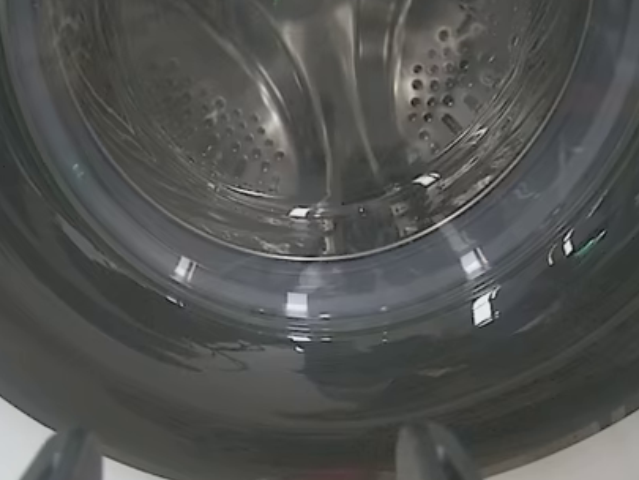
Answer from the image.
Relative to the camera, pixel x=60, y=141 sits at a depth of 391mm.
In the real scene, pixel x=2, y=228 and pixel x=502, y=21 are separated by 262mm, point to point.
Pixel x=554, y=283 lies at a distance from pixel x=614, y=210 of about 46mm.
